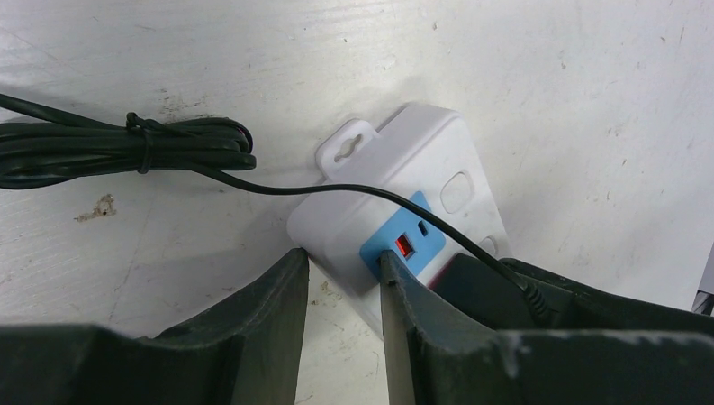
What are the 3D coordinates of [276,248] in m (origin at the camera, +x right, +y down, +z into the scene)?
(-0.032, 0.018, 0.156)

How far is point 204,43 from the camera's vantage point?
12.0cm

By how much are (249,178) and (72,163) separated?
2.19 inches

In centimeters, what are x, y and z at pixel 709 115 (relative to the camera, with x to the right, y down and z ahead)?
(34.2, -8.5, 37.8)

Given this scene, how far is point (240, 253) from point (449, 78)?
0.393 ft

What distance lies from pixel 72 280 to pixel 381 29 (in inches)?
5.43

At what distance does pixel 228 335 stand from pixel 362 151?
0.102 meters

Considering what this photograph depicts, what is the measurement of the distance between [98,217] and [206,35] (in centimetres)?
6.5

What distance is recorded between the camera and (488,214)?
175mm

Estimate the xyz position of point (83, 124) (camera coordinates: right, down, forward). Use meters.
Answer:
(-0.074, -0.021, 0.104)

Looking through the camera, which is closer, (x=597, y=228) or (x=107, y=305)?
(x=107, y=305)

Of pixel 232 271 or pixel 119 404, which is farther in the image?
pixel 232 271

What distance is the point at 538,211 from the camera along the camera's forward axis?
0.258 m

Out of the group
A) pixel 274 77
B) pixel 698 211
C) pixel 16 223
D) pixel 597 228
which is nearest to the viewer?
pixel 16 223

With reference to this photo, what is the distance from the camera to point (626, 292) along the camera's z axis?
0.404m

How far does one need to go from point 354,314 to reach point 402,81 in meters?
0.111

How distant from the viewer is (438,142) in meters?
0.146

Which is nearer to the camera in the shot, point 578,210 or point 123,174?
point 123,174

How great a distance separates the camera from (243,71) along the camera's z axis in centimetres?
12.9

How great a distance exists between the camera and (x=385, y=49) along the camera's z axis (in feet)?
0.513

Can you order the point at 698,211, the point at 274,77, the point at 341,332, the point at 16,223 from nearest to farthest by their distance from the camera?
1. the point at 16,223
2. the point at 274,77
3. the point at 341,332
4. the point at 698,211

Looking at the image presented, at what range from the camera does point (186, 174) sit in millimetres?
128

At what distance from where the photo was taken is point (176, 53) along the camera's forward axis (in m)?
0.117
